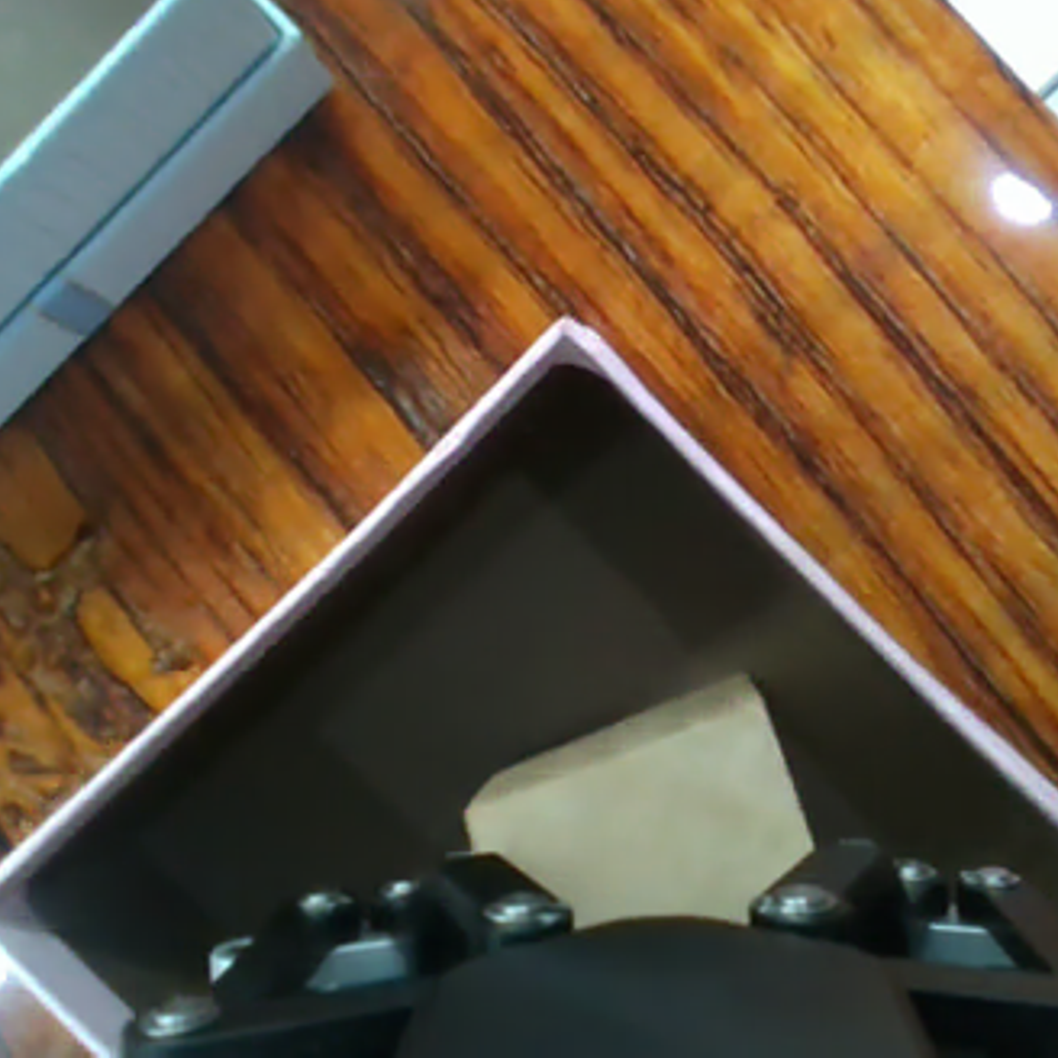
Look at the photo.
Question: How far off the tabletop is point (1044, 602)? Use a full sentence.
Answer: Relative to the tabletop, the height of point (1044, 602) is 0 millimeters.

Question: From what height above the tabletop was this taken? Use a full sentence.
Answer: The camera is 332 millimeters above the tabletop.

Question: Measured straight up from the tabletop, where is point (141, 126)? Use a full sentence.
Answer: Relative to the tabletop, the height of point (141, 126) is 51 millimeters.

